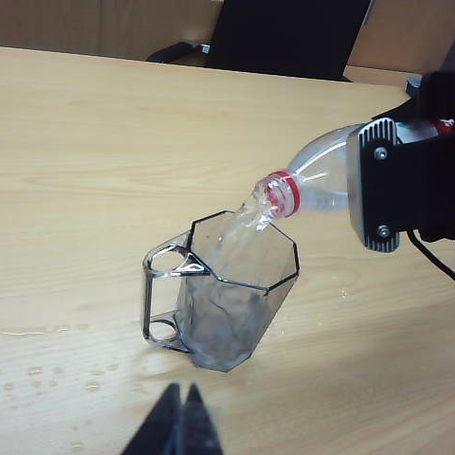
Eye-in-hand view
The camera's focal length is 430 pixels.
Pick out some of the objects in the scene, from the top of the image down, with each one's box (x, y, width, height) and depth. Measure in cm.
1. black office chair: [147, 0, 226, 81], 140.3 cm
2. clear plastic cup: [142, 211, 158, 161], 28.8 cm

